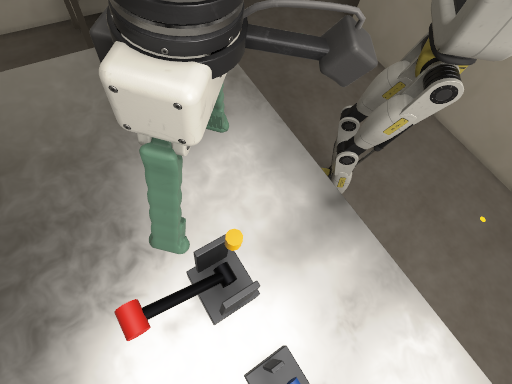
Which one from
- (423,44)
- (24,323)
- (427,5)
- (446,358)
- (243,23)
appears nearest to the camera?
(243,23)

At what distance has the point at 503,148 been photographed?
196.3cm

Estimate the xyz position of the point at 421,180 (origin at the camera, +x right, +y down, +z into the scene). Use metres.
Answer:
(1.075, -0.075, 1.977)

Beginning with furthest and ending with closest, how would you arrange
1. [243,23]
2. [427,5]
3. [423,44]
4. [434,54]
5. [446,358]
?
[427,5] → [423,44] → [434,54] → [446,358] → [243,23]

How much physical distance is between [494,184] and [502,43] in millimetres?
1682

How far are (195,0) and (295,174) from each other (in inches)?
28.83

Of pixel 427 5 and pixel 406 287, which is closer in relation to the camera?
pixel 406 287

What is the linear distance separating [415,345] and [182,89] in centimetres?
77.5

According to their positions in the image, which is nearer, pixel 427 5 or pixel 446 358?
pixel 446 358

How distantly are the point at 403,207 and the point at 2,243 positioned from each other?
1887 millimetres

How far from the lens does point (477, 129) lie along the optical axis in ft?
6.713

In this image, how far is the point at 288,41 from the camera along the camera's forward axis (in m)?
0.160

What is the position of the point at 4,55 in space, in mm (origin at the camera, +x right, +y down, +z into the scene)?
(-1617, -878, 1958)

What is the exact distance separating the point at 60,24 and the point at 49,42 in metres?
0.193

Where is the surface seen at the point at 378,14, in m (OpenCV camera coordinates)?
(0.918, -1.330, 2.281)

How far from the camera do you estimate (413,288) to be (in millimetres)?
739

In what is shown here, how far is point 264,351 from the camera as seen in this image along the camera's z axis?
2.076 ft

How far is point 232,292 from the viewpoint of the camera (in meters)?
0.628

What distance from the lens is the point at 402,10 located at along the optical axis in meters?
2.120

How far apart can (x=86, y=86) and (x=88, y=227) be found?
1.428ft

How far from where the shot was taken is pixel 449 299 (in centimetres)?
164.2

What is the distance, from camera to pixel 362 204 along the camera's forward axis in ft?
6.015

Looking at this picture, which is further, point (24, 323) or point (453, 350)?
point (453, 350)
